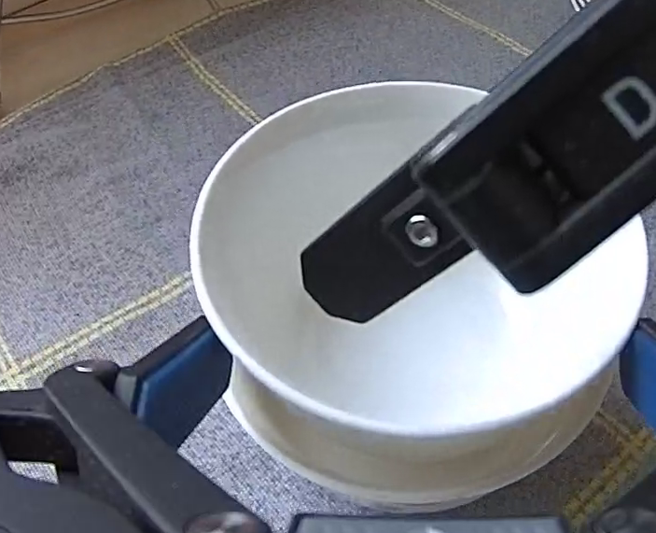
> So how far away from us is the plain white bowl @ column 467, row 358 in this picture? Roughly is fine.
About 17 centimeters
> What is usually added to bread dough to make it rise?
Yeast
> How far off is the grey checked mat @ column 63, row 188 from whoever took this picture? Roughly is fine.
About 30 centimeters
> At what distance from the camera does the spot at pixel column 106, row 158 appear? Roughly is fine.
About 31 centimeters
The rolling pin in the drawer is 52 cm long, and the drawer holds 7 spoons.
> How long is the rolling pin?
52 cm
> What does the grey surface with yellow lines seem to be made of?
Woven fabric
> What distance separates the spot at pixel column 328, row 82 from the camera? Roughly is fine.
About 35 centimeters
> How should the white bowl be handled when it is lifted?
Grip it gently and keep it level
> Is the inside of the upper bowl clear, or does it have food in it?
There is no food in the upper bowl.
